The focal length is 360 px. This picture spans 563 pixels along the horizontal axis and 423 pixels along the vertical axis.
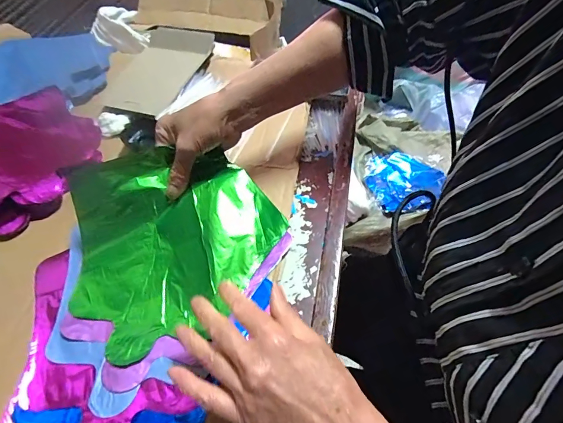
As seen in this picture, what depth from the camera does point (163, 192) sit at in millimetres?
422

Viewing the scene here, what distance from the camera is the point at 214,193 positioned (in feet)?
1.372

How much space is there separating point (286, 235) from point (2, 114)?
1.570 feet

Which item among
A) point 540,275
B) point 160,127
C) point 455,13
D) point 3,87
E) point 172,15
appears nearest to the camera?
point 540,275

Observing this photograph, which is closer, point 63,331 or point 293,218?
point 63,331

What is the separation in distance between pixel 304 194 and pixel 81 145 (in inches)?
12.87

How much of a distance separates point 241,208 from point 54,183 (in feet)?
0.808

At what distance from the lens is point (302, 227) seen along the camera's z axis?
430mm

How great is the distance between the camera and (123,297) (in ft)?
1.247

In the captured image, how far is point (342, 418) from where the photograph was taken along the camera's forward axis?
250mm

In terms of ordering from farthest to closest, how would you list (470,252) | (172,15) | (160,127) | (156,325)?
(172,15) → (160,127) → (156,325) → (470,252)

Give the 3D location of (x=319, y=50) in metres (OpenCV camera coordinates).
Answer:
(0.042, -0.176, 0.400)

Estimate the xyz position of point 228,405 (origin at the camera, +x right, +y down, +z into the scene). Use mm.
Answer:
(-39, 143, 268)

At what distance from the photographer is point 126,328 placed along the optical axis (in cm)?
35.7

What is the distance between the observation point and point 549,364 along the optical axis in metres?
0.166

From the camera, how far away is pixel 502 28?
29.4cm

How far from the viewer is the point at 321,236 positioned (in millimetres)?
419

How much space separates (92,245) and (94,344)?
0.337ft

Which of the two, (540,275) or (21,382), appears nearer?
(540,275)

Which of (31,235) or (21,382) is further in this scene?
(31,235)

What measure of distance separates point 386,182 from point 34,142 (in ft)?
2.864

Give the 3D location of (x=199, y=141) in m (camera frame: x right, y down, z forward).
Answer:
(-0.090, -0.076, 0.397)

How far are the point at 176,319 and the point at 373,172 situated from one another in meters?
0.876
